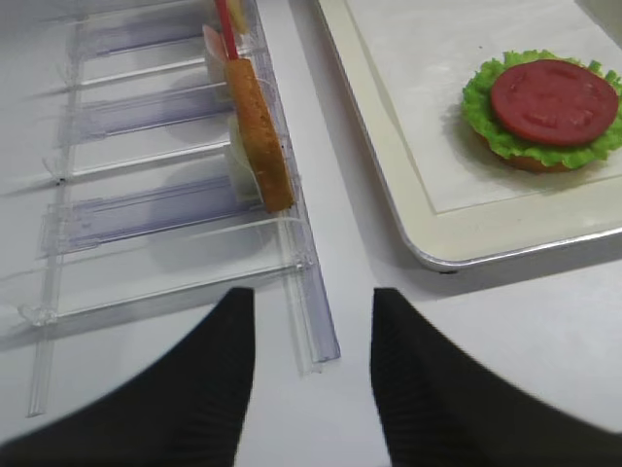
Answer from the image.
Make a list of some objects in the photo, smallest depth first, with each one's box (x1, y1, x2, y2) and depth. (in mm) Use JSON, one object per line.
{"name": "brown bread slice", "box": [225, 59, 294, 212], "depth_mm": 262}
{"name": "white tray", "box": [318, 0, 622, 271], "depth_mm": 317}
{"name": "open burger with tomato", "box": [462, 51, 622, 172], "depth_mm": 333}

